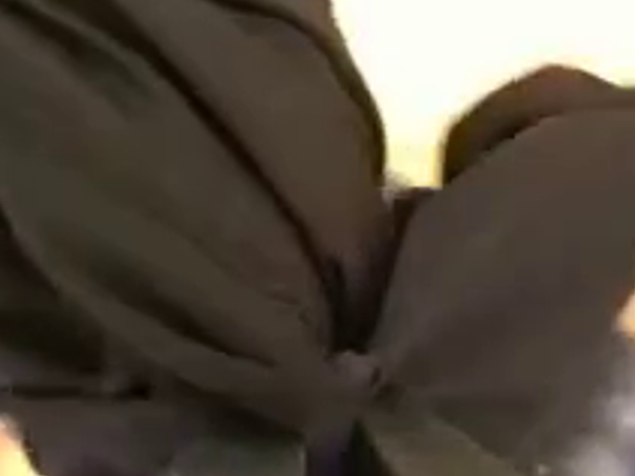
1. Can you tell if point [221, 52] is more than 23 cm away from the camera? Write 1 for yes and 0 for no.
0
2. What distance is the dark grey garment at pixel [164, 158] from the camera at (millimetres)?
115 mm
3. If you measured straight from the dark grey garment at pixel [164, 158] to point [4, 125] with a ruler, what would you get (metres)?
0.020 m
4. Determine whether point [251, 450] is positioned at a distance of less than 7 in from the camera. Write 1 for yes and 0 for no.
1
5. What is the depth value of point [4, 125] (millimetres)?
115 mm
